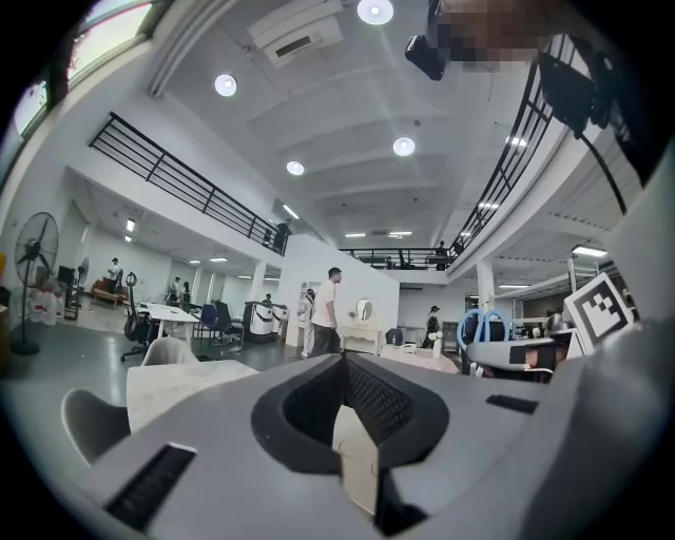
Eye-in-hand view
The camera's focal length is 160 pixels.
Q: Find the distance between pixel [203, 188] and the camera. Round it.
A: 2.7 m
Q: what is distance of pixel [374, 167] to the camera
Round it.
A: 4.5 m
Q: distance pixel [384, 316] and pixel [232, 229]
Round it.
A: 4.5 m
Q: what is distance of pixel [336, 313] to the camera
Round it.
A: 4.1 m
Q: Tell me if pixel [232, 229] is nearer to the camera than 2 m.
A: nope
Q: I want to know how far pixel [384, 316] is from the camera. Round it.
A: 3.7 m
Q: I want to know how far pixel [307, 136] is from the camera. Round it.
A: 3.8 m
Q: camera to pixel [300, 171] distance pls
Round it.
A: 4.1 m
